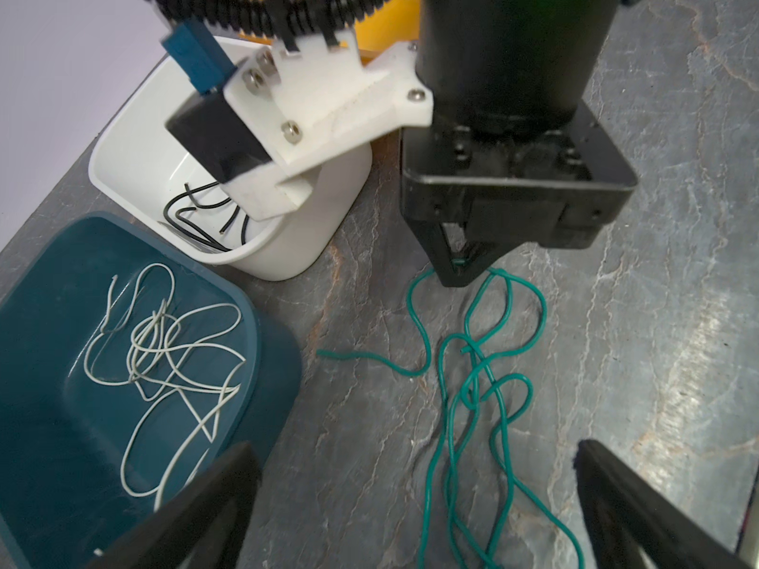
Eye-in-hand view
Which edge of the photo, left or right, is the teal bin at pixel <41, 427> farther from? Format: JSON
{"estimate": "right"}
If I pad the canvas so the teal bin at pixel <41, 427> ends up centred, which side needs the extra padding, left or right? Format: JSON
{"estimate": "left"}
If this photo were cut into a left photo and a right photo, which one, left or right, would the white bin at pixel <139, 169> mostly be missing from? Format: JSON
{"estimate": "right"}
